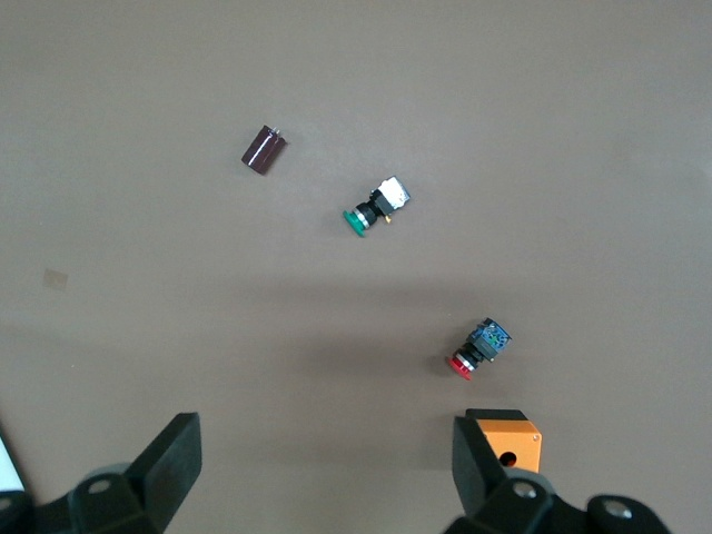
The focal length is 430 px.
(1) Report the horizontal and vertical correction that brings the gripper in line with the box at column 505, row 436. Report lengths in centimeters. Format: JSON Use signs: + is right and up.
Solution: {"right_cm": 19.0, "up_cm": -18.1}
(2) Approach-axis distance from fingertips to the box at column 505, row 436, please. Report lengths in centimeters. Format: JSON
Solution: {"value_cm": 32.9}
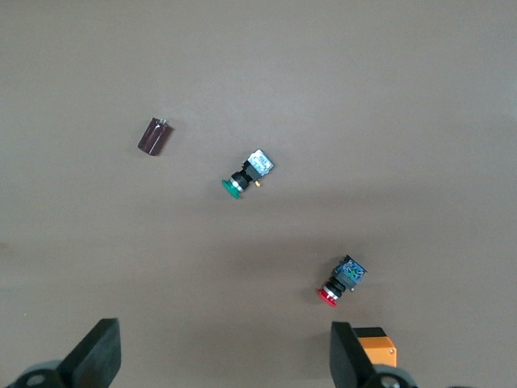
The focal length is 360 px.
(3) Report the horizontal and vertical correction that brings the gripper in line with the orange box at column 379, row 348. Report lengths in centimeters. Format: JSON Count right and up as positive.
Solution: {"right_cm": 20.2, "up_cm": -20.3}
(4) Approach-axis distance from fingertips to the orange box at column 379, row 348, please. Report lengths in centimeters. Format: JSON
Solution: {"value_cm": 34.0}
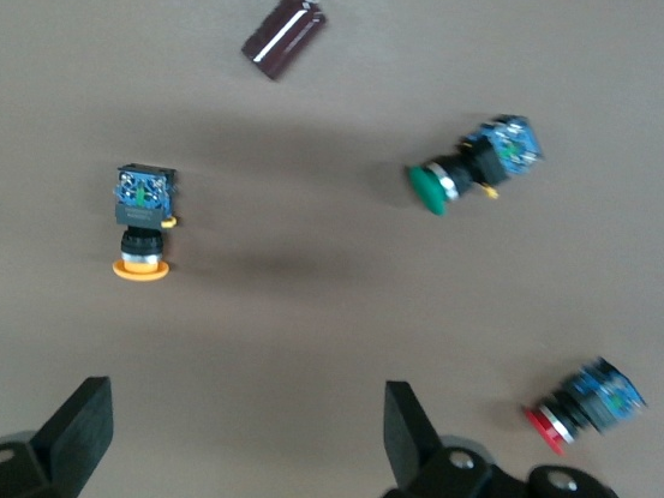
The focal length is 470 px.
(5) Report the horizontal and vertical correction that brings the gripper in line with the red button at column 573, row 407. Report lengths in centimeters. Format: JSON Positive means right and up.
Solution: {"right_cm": 24.1, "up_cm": -10.9}
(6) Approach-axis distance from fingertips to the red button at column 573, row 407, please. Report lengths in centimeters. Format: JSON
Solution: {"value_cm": 18.5}
